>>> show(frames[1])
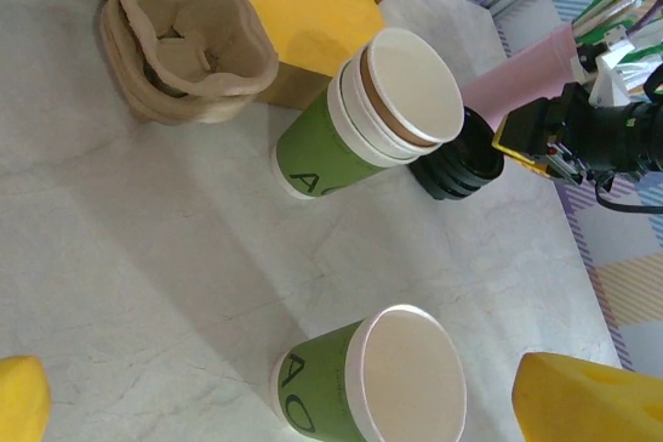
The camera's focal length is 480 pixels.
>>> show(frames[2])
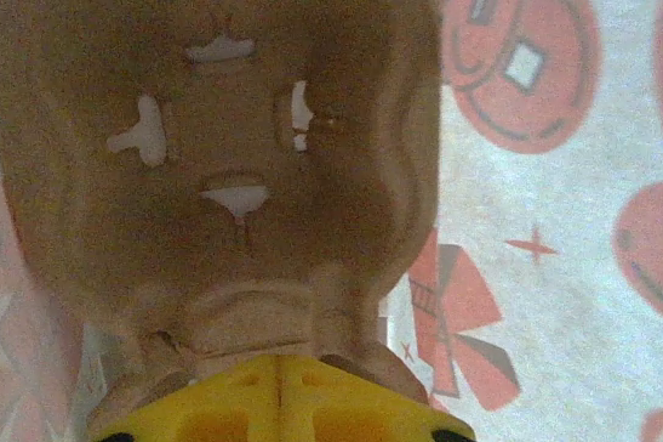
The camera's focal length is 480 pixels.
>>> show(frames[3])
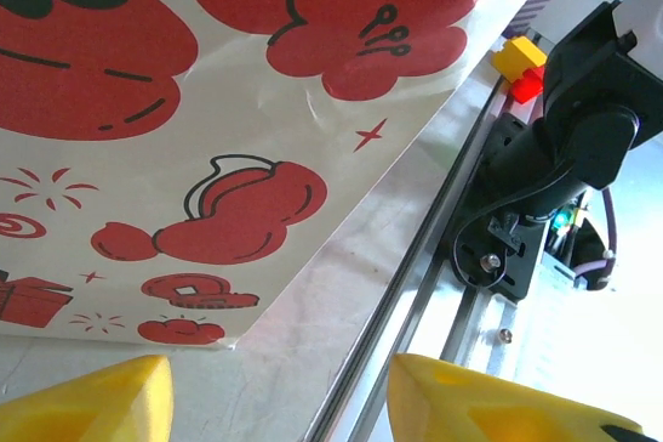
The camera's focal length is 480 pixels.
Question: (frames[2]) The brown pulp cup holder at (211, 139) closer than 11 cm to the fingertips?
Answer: Yes.

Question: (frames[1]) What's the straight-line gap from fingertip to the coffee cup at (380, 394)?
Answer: 24.6 cm.

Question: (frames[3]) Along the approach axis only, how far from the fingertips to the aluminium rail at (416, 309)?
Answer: 18.0 cm.

